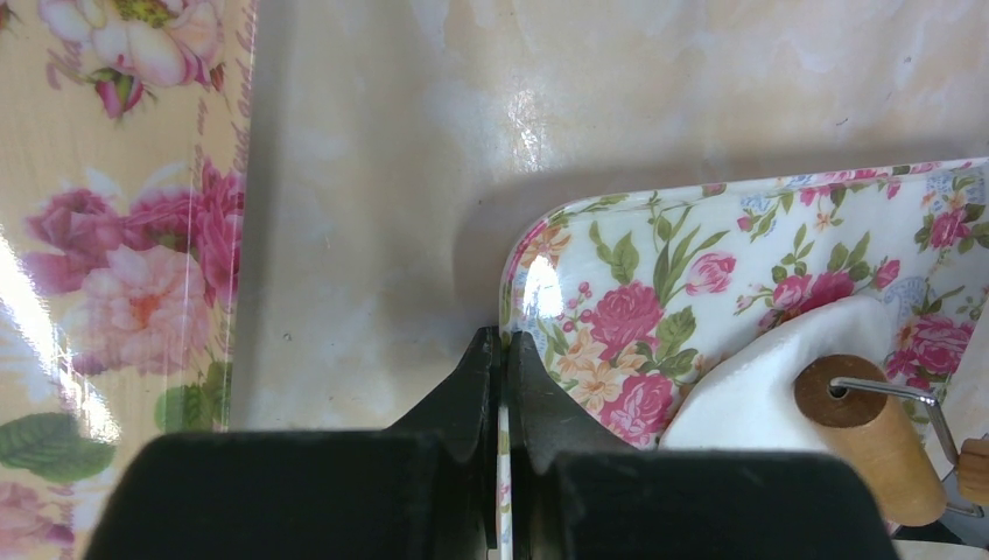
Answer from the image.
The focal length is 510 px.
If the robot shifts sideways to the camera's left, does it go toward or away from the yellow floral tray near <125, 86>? toward
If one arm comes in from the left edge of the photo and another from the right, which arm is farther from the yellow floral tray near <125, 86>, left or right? right
